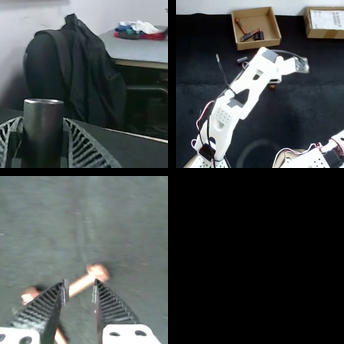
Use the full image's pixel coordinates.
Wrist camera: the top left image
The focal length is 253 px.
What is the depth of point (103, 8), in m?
1.586
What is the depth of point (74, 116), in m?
0.772
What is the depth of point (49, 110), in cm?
12.2
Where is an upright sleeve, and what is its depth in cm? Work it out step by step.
Position in the image: (42, 144)
Endpoints: (23, 138), (62, 141)
Span in the image = sqrt((62 - 23)^2 + (141 - 138)^2) = 39 px
True span: about 1.9 cm
Distance = focal length * true span / span in the image = 253 * 1.9 / 39 = 12.3 cm
